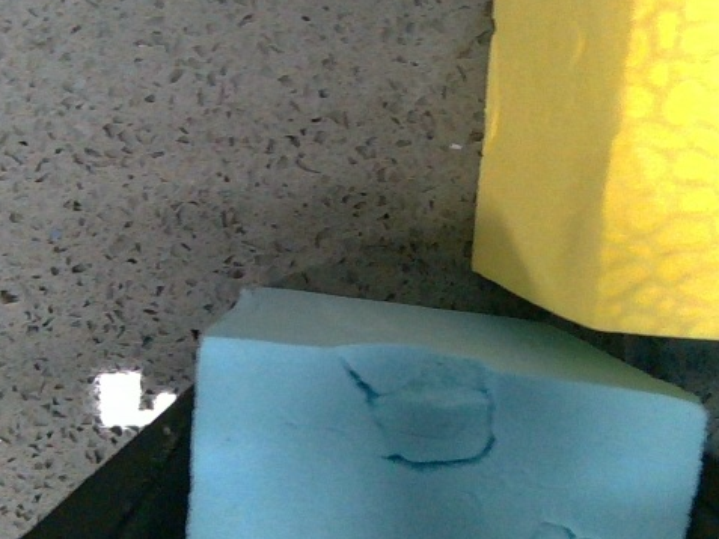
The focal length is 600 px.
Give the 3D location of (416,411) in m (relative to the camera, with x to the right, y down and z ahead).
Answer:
(0.006, 0.016, 0.066)

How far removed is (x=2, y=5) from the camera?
11.1 centimetres

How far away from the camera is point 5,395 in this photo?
0.12 metres

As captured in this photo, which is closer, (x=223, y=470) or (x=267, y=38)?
(x=223, y=470)

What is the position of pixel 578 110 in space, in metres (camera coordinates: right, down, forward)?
(0.024, -0.018, 0.068)

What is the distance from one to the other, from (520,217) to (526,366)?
25mm

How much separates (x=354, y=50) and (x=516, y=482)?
8.1cm

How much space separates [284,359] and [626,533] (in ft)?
0.14

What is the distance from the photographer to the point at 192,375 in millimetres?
118

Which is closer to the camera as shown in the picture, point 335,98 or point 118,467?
point 118,467

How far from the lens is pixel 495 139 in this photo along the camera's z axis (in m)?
0.10

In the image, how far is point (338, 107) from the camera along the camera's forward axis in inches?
4.45

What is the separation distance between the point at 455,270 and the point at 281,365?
5.9cm

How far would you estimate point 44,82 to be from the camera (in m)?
0.11

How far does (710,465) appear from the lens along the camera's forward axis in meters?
0.08

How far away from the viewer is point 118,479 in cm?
7.2

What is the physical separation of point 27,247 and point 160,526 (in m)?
0.07

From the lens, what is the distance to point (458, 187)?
0.377 feet

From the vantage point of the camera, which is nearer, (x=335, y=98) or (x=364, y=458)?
(x=364, y=458)

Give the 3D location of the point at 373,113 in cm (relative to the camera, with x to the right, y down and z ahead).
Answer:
(0.2, -2.9, 11.3)

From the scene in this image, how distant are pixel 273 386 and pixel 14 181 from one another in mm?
82
